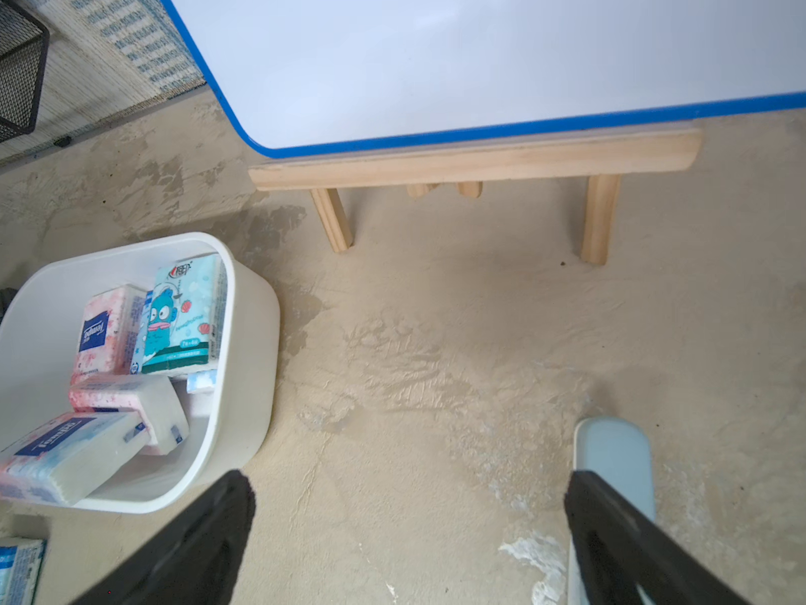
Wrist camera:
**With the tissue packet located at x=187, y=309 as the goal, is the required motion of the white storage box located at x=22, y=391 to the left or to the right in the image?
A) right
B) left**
A)

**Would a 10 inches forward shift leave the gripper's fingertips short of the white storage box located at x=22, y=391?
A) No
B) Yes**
A)

